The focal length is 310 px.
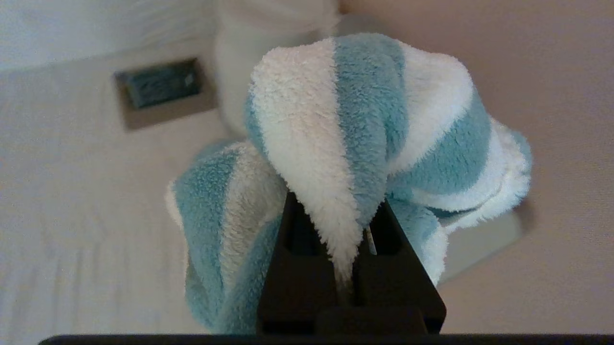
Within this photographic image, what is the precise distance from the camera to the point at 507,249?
268mm

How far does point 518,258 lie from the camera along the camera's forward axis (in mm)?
262

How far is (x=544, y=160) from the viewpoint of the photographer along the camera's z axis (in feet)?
0.715

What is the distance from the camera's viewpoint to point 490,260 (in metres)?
0.289

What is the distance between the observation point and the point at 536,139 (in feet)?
0.724

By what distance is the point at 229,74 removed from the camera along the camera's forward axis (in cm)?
29.0

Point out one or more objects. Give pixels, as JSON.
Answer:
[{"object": "cloth", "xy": [355, 129]}]

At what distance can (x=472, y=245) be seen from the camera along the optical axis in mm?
297

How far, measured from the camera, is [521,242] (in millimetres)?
254
